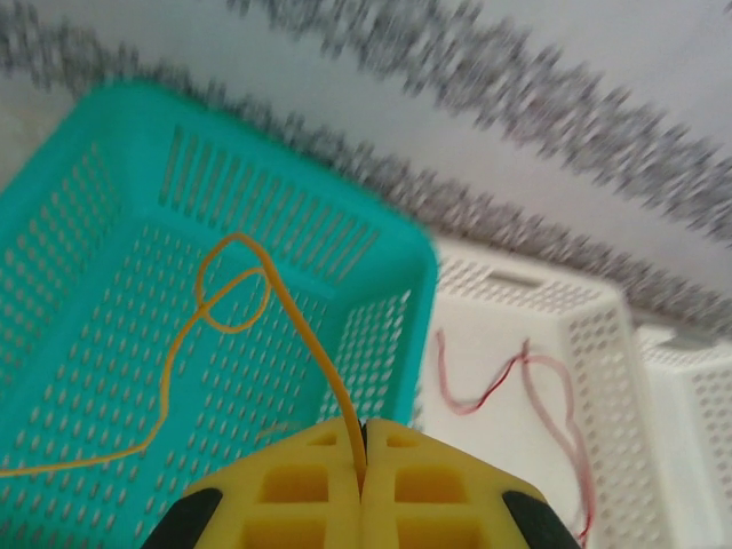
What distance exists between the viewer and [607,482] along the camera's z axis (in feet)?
1.45

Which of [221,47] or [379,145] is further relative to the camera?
[379,145]

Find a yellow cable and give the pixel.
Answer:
[331, 376]

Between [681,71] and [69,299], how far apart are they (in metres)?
0.42

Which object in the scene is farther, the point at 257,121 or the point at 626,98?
the point at 257,121

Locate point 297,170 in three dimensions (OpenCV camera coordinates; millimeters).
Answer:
(-43, -77, 324)

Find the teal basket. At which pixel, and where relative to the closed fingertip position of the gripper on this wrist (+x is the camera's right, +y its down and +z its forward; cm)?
(263, 217), offset (-7.7, -8.3, 26.7)

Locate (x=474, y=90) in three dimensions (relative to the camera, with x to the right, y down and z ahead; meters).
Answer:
(0.078, -0.126, 0.301)

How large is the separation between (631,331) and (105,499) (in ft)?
1.58

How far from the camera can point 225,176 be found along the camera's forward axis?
1.096 ft

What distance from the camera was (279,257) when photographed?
39.0 cm

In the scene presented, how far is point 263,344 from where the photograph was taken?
0.37 m

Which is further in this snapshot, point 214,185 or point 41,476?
point 214,185

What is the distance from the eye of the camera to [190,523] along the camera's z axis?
0.186ft

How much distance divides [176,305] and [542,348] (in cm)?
38.2

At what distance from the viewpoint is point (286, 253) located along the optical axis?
1.263 ft

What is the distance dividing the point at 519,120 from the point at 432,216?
0.441 ft

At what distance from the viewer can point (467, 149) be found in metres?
0.35

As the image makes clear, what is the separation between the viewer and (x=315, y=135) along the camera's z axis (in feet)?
1.17
